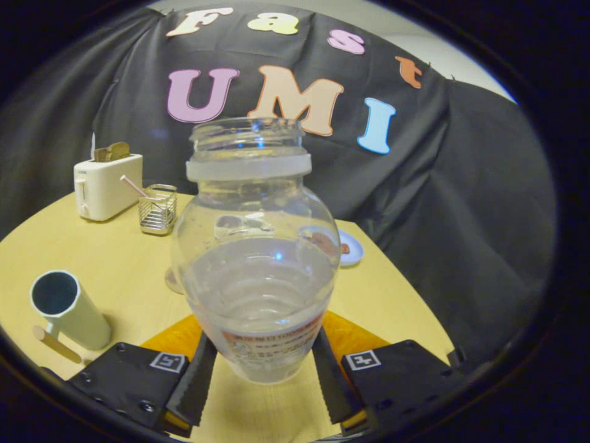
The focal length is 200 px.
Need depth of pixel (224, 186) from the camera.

Close to 6.1 centimeters.

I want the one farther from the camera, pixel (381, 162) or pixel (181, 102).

I think pixel (381, 162).

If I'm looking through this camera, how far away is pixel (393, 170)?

About 81.0 centimeters from the camera.

